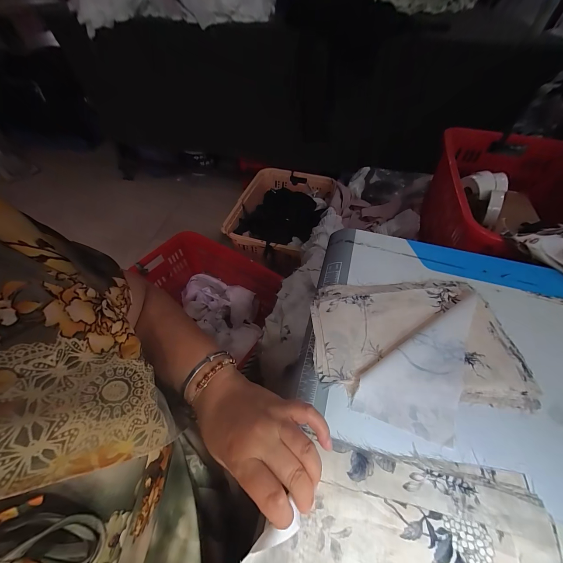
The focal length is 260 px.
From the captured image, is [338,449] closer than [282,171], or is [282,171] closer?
[338,449]

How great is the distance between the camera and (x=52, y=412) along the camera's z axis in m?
0.154

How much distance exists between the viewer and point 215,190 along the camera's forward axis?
1823mm

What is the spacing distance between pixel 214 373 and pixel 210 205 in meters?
1.825

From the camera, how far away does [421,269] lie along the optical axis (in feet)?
1.346

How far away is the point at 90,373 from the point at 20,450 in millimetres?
58

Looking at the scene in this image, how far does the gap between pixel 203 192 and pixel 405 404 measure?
1.885 m

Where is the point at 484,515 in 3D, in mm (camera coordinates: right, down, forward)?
(181, 208, 231)

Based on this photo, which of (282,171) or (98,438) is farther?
(282,171)

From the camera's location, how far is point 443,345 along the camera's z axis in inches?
12.49

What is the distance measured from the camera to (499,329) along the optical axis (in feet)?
1.122

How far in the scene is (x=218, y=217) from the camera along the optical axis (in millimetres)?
1955

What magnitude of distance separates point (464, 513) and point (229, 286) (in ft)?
3.363

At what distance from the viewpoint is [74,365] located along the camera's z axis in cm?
18.7

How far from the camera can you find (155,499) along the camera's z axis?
19.3cm

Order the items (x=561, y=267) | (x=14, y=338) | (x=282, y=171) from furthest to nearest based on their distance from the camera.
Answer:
(x=282, y=171) → (x=561, y=267) → (x=14, y=338)

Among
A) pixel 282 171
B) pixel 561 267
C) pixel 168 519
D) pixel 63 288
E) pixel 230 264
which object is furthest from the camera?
pixel 282 171

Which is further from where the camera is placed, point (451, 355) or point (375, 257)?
point (375, 257)

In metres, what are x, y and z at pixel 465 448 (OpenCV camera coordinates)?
(0.189, 0.172, 0.266)

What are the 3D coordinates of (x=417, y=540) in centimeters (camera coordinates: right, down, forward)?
(11.5, 22.0, 22.0)

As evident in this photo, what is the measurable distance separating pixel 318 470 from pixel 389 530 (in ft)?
0.275

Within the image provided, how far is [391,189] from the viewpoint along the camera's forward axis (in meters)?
1.085

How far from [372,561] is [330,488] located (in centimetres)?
5.5
